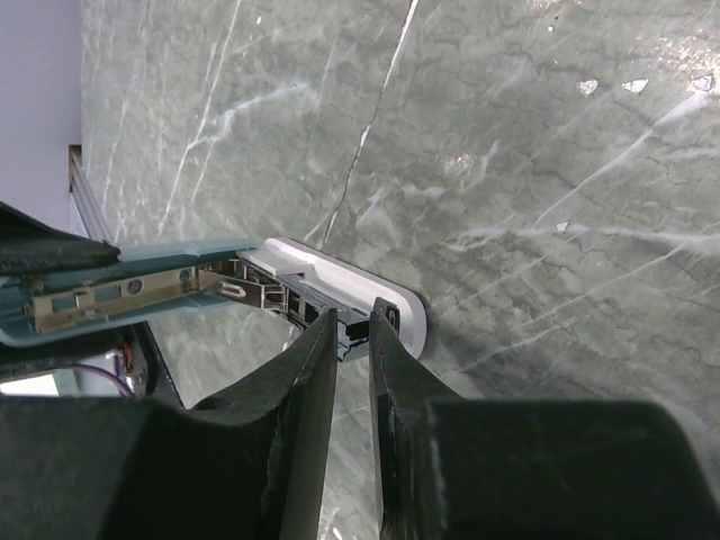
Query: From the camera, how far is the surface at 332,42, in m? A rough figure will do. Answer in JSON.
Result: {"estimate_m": 0.18}
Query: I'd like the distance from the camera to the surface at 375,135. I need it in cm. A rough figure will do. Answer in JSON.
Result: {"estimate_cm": 17}
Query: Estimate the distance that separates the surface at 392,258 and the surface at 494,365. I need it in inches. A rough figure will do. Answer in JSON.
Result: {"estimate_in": 2}
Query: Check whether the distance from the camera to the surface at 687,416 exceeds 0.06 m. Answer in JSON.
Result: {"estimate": true}
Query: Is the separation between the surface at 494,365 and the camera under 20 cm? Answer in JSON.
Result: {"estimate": true}
